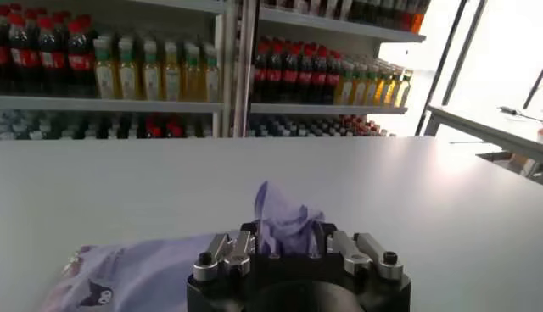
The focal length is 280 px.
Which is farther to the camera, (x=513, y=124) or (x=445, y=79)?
(x=445, y=79)

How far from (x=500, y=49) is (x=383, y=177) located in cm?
262.7

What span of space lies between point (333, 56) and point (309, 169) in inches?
34.43

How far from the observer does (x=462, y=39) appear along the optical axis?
2.068 m

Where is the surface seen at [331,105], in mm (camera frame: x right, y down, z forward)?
(274, -252, 1282)

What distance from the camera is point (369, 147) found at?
26.68 inches

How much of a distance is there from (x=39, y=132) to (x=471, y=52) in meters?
2.788

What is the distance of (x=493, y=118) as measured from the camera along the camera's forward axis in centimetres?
119.7

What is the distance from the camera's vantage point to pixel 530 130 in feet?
3.512

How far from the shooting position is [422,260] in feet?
1.145

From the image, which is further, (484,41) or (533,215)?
(484,41)

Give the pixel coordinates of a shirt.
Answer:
(280, 212)

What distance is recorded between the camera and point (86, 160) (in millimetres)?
450

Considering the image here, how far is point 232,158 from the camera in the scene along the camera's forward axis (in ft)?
1.717

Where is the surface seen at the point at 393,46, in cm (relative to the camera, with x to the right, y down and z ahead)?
(67.5, -63.4, 154.1)

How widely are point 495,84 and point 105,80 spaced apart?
3.017 metres

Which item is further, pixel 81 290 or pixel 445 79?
pixel 445 79

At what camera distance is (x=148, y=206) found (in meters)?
0.370
